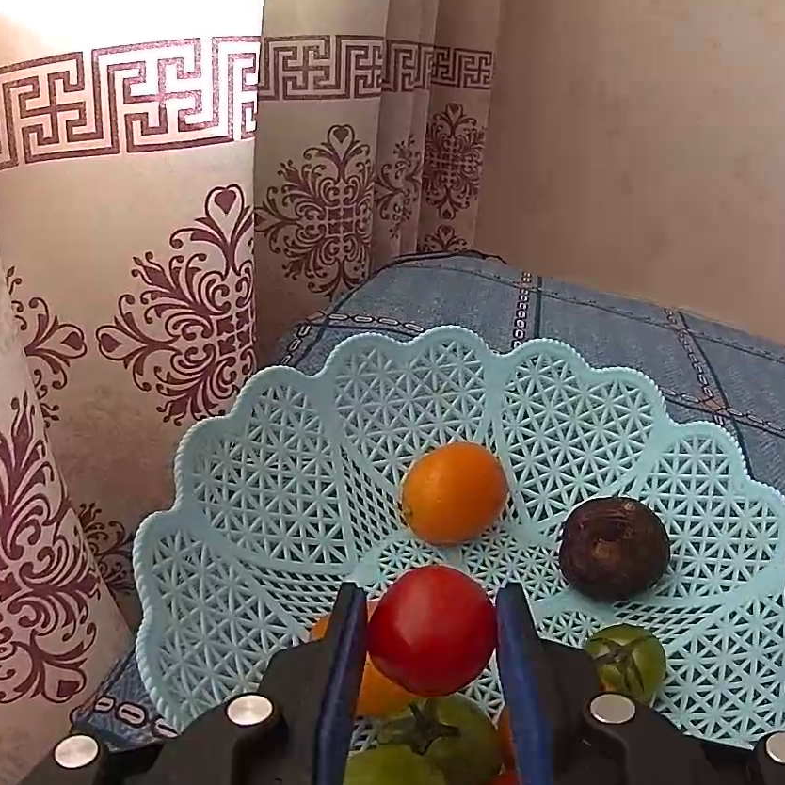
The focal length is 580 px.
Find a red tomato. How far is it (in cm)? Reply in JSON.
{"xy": [430, 636], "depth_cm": 11.3}
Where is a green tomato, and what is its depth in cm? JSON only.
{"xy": [629, 657], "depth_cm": 16.5}
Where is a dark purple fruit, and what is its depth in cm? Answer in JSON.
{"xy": [613, 547], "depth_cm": 20.0}
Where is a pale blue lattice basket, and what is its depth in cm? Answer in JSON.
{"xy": [283, 508], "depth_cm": 20.7}
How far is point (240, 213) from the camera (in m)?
0.240
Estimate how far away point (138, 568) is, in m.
0.138
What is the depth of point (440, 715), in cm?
13.8
